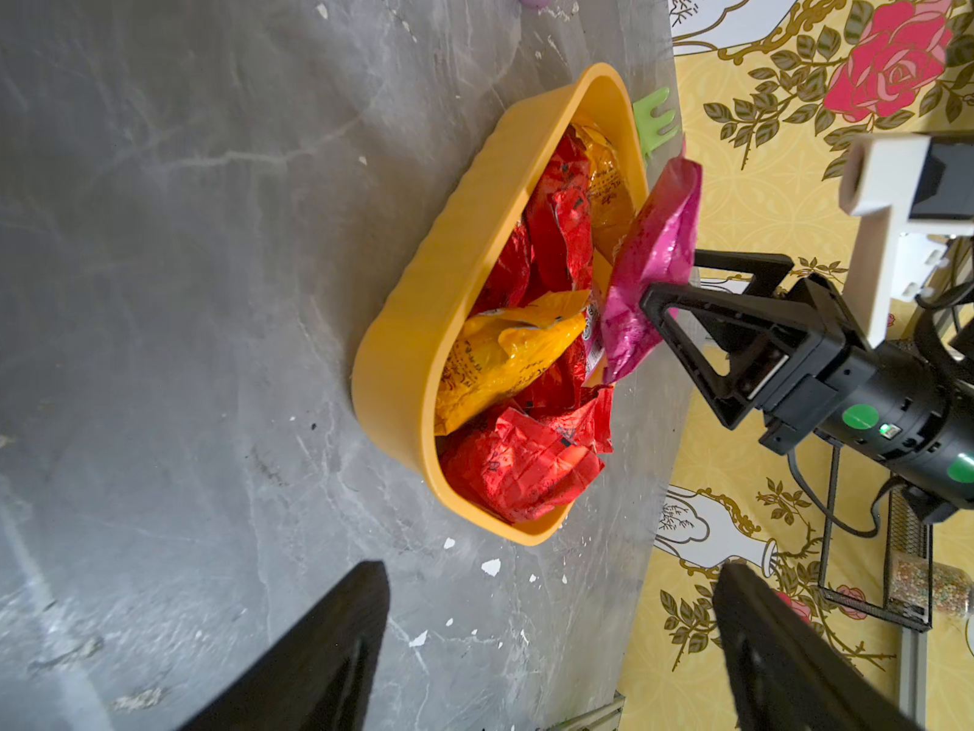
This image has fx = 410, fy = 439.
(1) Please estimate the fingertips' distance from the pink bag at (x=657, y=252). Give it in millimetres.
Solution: about 167mm
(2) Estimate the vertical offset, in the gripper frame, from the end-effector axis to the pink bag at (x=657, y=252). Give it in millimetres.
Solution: up 36mm
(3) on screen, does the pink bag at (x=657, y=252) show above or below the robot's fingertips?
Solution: above
